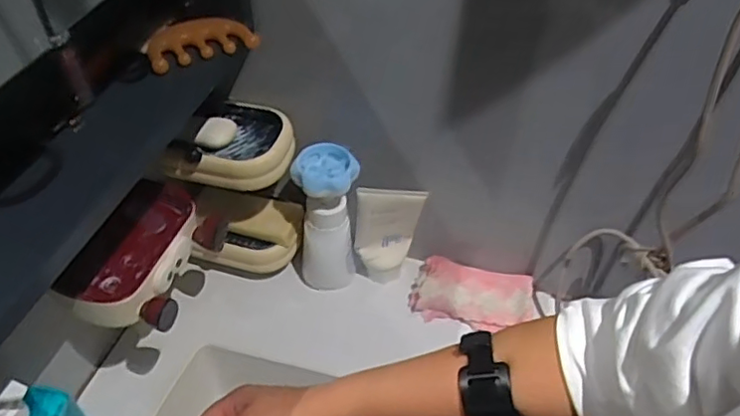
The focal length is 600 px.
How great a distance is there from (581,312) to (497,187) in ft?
1.03

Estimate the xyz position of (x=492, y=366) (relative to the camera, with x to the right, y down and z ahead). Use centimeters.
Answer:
(8.8, 11.4, 42.9)

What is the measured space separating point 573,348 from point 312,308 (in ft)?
1.27

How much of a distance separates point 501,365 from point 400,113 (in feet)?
1.18

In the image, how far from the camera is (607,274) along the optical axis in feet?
2.39

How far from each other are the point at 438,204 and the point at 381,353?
195 mm

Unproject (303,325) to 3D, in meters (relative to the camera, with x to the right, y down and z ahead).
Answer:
(-0.079, 0.142, 0.719)

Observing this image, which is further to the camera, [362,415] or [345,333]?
[345,333]

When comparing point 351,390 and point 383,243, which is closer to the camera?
point 351,390

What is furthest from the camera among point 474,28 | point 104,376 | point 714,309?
point 474,28

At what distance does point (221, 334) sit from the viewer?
0.69m

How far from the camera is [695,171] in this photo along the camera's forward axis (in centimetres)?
51.0

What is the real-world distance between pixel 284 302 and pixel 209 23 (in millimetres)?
339

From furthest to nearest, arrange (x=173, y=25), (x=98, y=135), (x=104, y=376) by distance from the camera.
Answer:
(x=104, y=376) > (x=173, y=25) > (x=98, y=135)

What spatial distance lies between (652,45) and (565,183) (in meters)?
0.17

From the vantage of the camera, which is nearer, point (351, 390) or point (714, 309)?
point (714, 309)

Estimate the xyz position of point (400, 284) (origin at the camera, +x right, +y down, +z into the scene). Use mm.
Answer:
(39, 97, 765)

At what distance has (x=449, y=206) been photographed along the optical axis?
0.75 meters

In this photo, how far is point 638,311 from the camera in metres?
0.37

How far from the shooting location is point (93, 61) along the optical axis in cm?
49.1

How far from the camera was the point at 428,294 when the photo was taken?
71.8 cm

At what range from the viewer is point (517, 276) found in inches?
29.21

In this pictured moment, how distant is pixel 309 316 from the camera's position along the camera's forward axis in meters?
0.73
